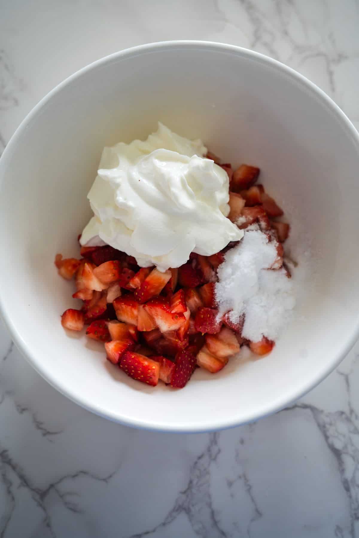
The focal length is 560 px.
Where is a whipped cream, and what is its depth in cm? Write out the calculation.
Pixel: (159, 201)
Edge pixels: (90, 190), (229, 211)
Apparent size = sqrt((229 - 90)^2 + (211 - 190)^2) = 141 px
Real size ≈ 7.9 cm
Distance = focal length * real size / apparent size = 560 * 7.9 / 141 = 31.4 cm
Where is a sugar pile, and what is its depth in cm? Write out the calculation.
Pixel: (255, 287)
Edge pixels: (244, 231), (269, 338)
Apparent size = sqrt((269 - 244)^2 + (338 - 231)^2) = 110 px
Real size ≈ 6.4 cm
Distance = focal length * real size / apparent size = 560 * 6.4 / 110 = 32.6 cm
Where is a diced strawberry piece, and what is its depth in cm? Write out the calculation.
Pixel: (164, 314)
Edge pixels: (148, 301), (179, 328)
Apparent size = sqrt((179 - 148)^2 + (328 - 301)^2) = 41 px
Real size ≈ 2.2 cm
Distance = focal length * real size / apparent size = 560 * 2.2 / 41 = 30.0 cm
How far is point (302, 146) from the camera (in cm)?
32.4
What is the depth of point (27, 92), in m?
0.35
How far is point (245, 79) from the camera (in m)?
0.31
